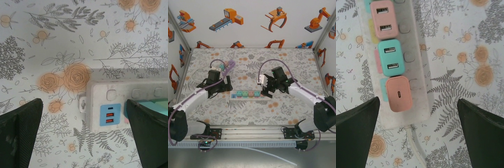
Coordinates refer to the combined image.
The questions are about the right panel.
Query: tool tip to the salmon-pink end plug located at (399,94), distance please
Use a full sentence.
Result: The separation between the fingertips and the salmon-pink end plug located at (399,94) measures 2.7 centimeters.
